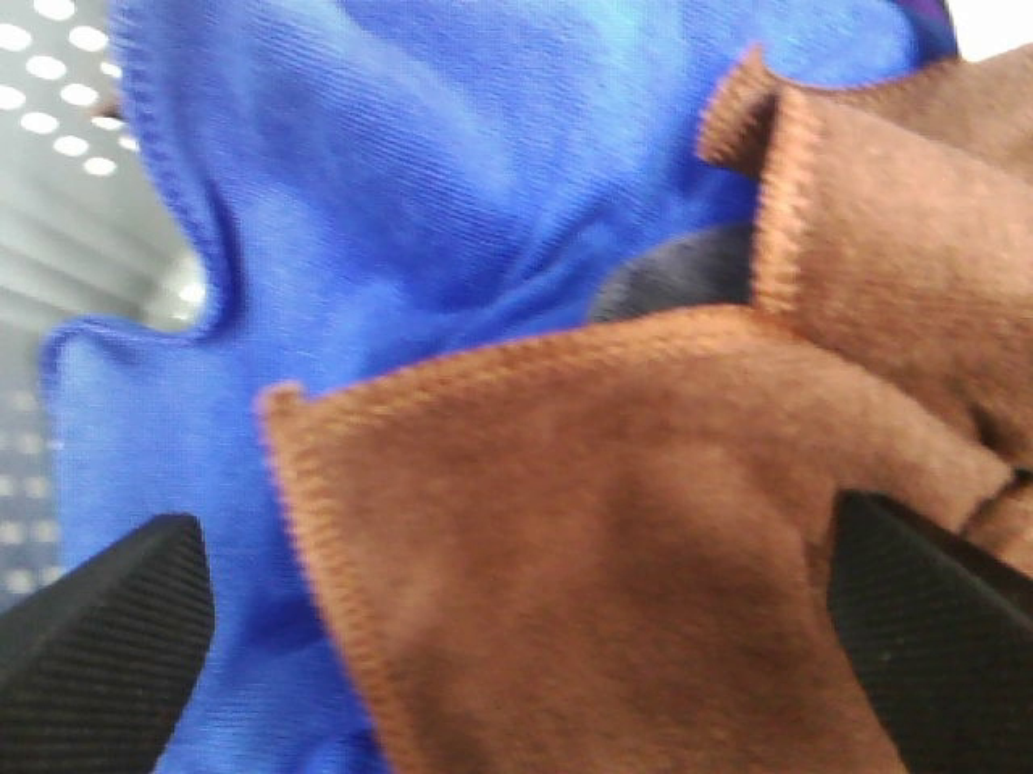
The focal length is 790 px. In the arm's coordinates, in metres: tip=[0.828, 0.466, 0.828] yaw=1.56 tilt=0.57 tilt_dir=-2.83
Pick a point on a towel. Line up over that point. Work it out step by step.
Towel: at (646, 534)
Going straight down, the gripper lands at: (513, 560)
Error right in the picture ≈ 0.020 m
Error up in the picture ≈ 0.004 m
Picture right, in the arm's axes = (cos(yaw), sin(yaw)) = (cos(1.56), sin(1.56)) = (0.011, 1.000)
Picture up, in the arm's axes = (-sin(yaw), cos(yaw)) = (-1.000, 0.011)
Move = error right * picture right + error up * picture up = 0.020 * (0.011, 1.000) + 0.004 * (-1.000, 0.011) = (-0.004, 0.020) m
Goal = tip + move = (0.828, 0.466) + (-0.004, 0.020) = (0.824, 0.486) m
Length of the move = sqrt((-0.004)^2 + 0.020^2) = 0.02040 m
Lined up before the move (within 0.02 m)? 0.02040 >= 0.02, so no
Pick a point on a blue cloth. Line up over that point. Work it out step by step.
Blue cloth: at (454, 179)
Going straight down, the gripper lands at: (513, 560)
Error right in the picture ≈ -0.020 m
Error up in the picture ≈ 0.075 m
Picture right, in the arm's axes = (cos(yaw), sin(yaw)) = (cos(1.56), sin(1.56)) = (0.011, 1.000)
Picture up, in the arm's axes = (-sin(yaw), cos(yaw)) = (-1.000, 0.011)
Move = error right * picture right + error up * picture up = -0.020 * (0.011, 1.000) + 0.075 * (-1.000, 0.011) = (-0.075, -0.019) m
Goal = tip + move = (0.828, 0.466) + (-0.075, -0.019) = (0.753, 0.447) m
Length of the move = sqrt((-0.075)^2 + (-0.019)^2) = 0.077 m
Lined up before the move (within 0.02 m)? 0.077 >= 0.02, so no
